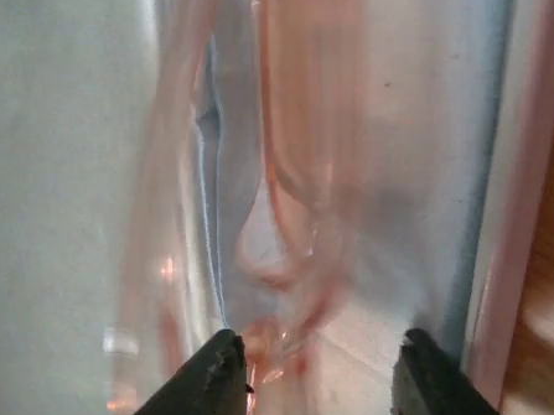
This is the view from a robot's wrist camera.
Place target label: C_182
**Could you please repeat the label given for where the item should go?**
C_182

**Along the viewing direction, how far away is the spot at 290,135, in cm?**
The depth at the spot at 290,135 is 10.6 cm.

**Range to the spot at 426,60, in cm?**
The distance between the lens and the spot at 426,60 is 7.9 cm.

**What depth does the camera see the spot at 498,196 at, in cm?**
Looking through the camera, the spot at 498,196 is about 7.9 cm away.

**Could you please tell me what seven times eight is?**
Seven times eight is fifty-six.

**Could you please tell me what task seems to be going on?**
The gripper seems to be reaching towards a pinkish, see-through object.

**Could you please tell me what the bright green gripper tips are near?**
The gripper tips are actually dark, near something pinkish.

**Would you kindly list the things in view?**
Dark gripper tips, a glossy pinkish object, pale grey surfaces, a brown surface

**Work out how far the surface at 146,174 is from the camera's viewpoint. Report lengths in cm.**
The surface at 146,174 sits 15.2 cm from the camera.

